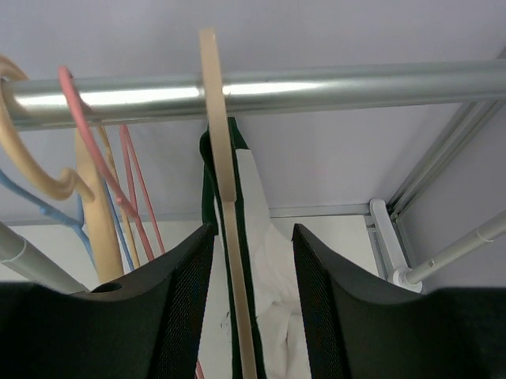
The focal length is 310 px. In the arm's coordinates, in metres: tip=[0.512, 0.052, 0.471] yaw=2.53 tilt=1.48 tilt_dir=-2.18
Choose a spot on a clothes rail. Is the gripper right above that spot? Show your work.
Clothes rail: at (316, 83)
Spot straight below the gripper: (253, 350)
Gap right in the picture ~ 0.026 m
Gap up in the picture ~ 0.041 m
Picture right, in the arm's axes = (cos(yaw), sin(yaw)) = (cos(2.53), sin(2.53)) = (-0.819, 0.574)
Picture up, in the arm's axes = (-sin(yaw), cos(yaw)) = (-0.574, -0.819)
Move = gap right * picture right + gap up * picture up = 0.026 * (-0.819, 0.574) + 0.041 * (-0.574, -0.819) = (-0.045, -0.019) m
Goal = tip + move = (0.512, 0.052) + (-0.045, -0.019) = (0.467, 0.033) m
Distance to move = sqrt((-0.045)**2 + (-0.019)**2) = 0.049 m
Lined up (within 0.02 m)? 0.049 >= 0.02, so no
